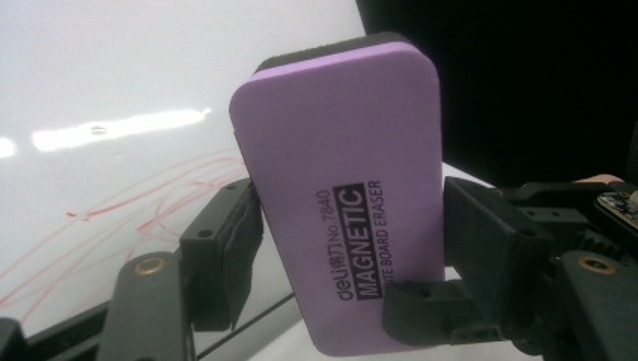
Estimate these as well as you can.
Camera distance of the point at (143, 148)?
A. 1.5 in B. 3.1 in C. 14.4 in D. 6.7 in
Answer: D. 6.7 in
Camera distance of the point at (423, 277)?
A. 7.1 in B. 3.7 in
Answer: B. 3.7 in
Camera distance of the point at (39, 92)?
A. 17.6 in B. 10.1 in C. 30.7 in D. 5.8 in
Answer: D. 5.8 in
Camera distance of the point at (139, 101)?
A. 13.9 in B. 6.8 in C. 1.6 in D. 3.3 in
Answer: B. 6.8 in
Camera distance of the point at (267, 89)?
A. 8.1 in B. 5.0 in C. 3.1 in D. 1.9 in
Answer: C. 3.1 in
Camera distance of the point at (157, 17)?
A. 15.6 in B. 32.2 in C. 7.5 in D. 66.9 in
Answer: C. 7.5 in
